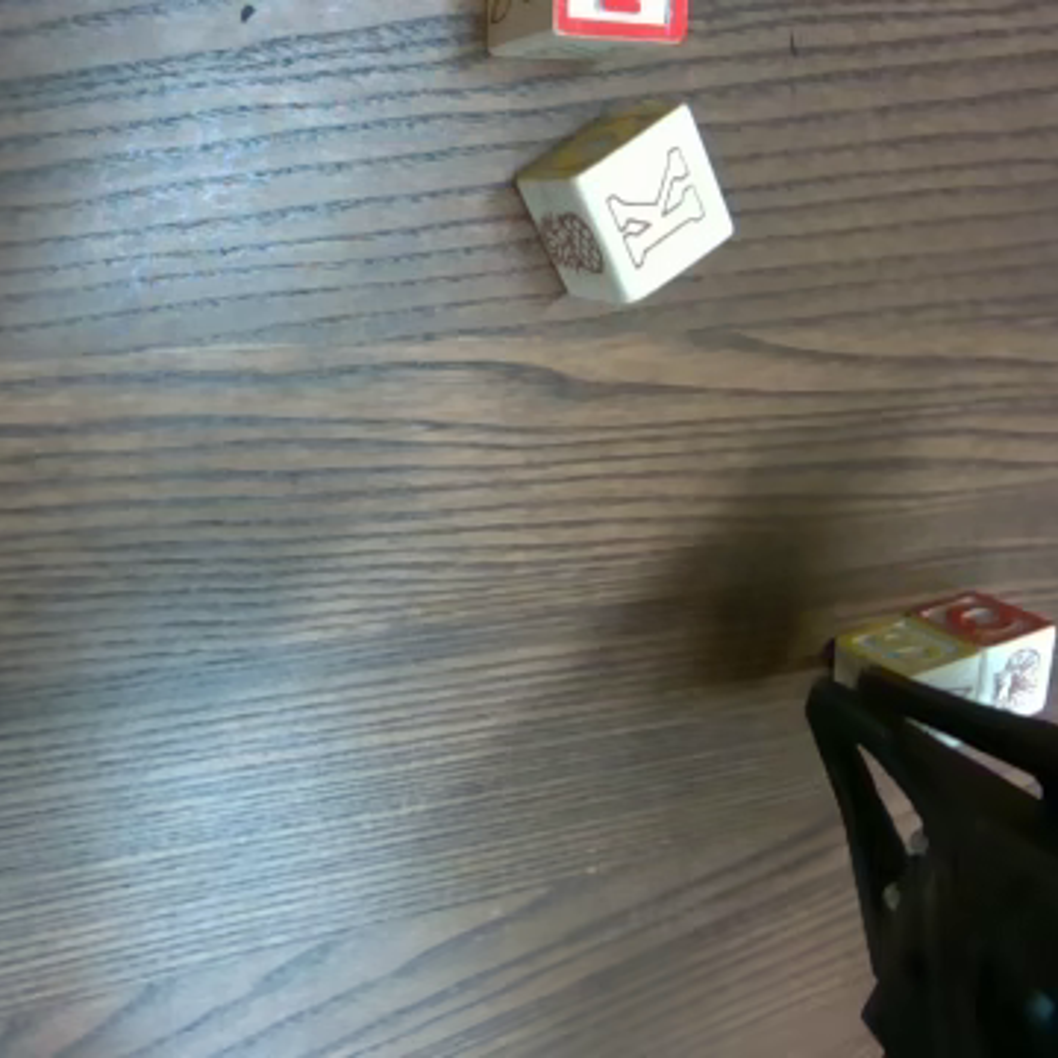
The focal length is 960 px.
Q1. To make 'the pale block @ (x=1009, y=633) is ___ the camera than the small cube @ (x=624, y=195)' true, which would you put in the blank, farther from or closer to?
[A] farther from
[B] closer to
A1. A

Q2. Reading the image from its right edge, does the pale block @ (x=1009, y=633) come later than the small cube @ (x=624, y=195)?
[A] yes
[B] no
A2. B

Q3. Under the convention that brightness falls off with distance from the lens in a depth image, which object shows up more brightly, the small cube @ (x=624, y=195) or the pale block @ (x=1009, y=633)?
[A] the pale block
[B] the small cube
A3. B

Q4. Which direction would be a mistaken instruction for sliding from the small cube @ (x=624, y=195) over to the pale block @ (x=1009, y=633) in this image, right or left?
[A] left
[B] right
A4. A

